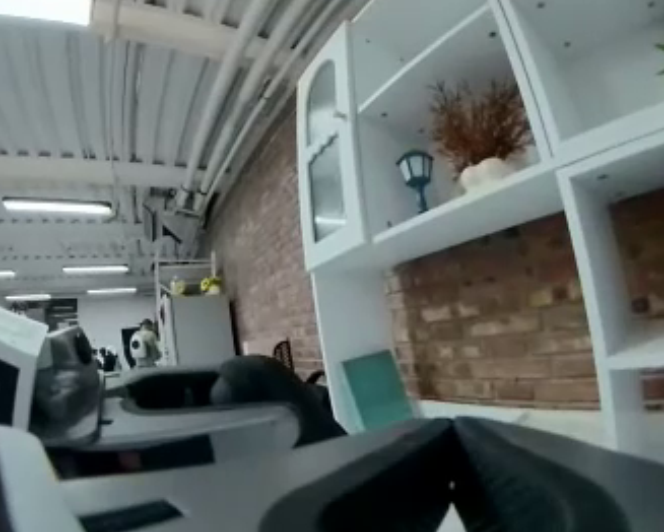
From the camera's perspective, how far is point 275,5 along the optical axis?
157.8 cm

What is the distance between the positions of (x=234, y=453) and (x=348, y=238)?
0.58 metres

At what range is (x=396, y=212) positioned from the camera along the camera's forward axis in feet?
2.25

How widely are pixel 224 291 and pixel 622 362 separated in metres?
3.37

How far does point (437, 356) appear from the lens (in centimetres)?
87.6

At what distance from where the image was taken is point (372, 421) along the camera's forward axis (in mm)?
763

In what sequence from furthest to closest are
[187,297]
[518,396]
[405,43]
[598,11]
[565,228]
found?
[187,297] > [405,43] > [518,396] > [565,228] > [598,11]

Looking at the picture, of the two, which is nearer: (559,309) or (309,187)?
(559,309)

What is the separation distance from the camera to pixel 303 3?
1.21m

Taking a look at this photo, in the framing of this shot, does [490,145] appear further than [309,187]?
No

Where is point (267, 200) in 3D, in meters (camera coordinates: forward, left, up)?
(2.182, 0.452, 0.443)

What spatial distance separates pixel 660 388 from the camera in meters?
0.34

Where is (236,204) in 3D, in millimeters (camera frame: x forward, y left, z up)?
(2914, 880, 549)

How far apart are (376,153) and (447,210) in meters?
0.30

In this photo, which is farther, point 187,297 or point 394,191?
point 187,297

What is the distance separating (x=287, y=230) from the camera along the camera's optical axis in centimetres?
184.6

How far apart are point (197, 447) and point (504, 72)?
72.7 centimetres

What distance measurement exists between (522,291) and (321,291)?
532mm

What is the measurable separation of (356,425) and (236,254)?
231.8 centimetres

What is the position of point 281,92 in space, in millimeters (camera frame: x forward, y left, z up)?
(2007, 401, 1147)

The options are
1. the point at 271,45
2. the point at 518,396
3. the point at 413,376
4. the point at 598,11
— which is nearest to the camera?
the point at 598,11

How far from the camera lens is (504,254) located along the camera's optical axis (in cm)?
66.7

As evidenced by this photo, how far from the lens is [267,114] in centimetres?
216.2
